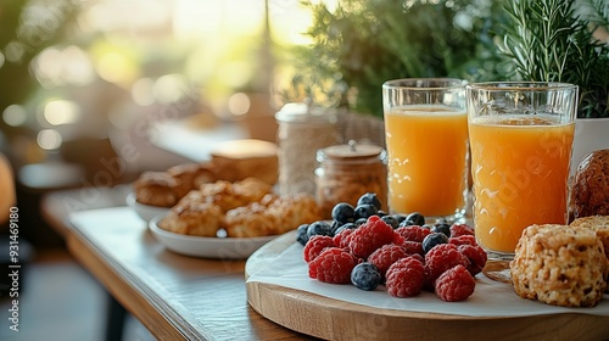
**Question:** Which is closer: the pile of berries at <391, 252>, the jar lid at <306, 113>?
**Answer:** It looks like the pile of berries is nearer.

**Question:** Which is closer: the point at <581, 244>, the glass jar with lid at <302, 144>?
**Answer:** It looks like the point at <581, 244> is nearer.

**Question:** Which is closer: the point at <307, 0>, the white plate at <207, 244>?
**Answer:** It looks like the white plate at <207, 244> is nearer.

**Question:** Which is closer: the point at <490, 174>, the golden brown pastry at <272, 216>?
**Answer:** It looks like the point at <490, 174> is nearer.

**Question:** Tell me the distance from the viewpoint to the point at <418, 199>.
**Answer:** Around 132.5 centimetres.

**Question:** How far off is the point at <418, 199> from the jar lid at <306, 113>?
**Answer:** Straight line: 26.0 centimetres.

